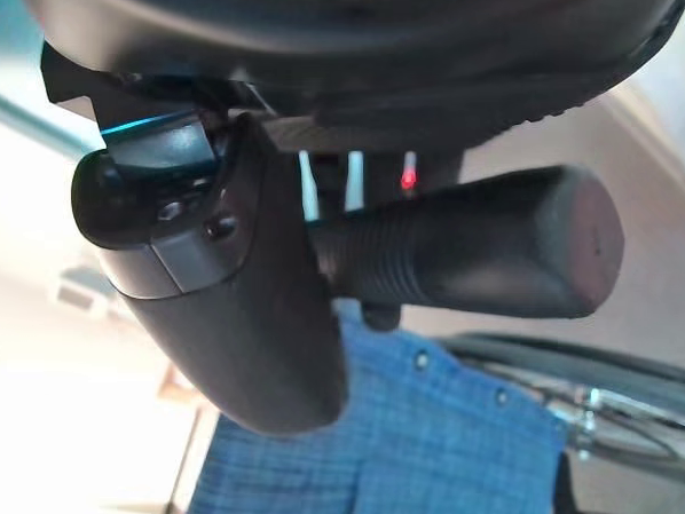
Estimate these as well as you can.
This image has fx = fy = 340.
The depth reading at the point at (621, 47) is 2 in.
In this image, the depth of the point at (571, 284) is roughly 3 in.
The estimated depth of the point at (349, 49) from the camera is 2 in.
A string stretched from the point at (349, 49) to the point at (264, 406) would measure 3 in.
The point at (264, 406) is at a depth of 3 in.
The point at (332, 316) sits 3 in from the camera.
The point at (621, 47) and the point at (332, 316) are 3 in apart.
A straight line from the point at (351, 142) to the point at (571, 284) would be 2 in long.
